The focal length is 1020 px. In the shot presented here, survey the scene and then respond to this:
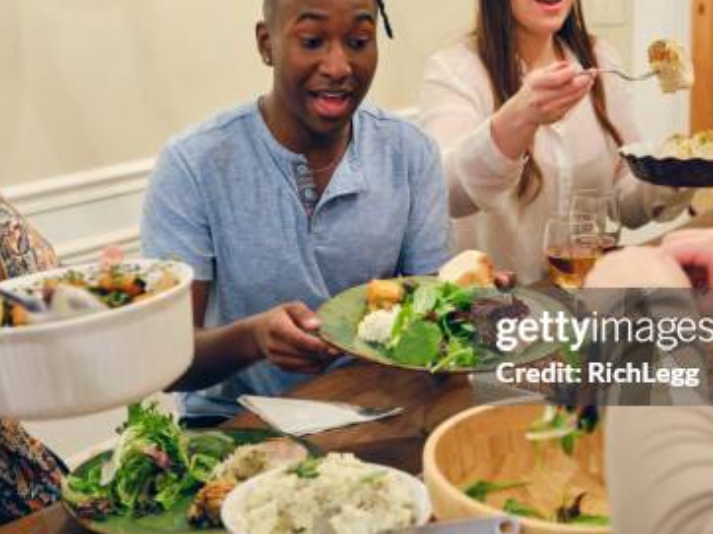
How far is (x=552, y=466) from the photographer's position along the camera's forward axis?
1.11 metres

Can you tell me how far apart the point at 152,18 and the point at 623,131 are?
1.40 m

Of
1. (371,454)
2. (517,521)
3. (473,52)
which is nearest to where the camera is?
(517,521)

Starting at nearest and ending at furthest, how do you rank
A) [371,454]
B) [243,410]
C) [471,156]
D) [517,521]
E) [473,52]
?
1. [517,521]
2. [371,454]
3. [243,410]
4. [471,156]
5. [473,52]

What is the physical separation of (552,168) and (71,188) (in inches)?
51.4

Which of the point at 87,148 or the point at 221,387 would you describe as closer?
the point at 221,387

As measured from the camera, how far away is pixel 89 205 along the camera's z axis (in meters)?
2.88

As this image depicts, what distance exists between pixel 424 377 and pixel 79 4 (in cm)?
174

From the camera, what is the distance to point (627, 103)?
2699 mm

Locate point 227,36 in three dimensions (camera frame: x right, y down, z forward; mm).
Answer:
(-415, -740, 3241)

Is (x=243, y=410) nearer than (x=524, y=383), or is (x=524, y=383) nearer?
(x=524, y=383)

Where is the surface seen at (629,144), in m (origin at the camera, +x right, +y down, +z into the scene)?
(0.66, -0.30, 2.46)

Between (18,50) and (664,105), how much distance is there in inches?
90.4

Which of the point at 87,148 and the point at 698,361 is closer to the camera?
the point at 698,361

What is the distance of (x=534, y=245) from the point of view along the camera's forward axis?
2.60 metres

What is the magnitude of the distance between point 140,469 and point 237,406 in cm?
54

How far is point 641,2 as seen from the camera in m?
3.59

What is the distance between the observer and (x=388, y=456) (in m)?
1.30

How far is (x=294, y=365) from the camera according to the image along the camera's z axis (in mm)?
1471

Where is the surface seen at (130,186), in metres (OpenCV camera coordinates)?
(-0.66, -0.24, 2.98)

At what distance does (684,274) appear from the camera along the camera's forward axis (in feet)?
2.92

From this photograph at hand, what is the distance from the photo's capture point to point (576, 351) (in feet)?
3.91

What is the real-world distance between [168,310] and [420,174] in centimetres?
104
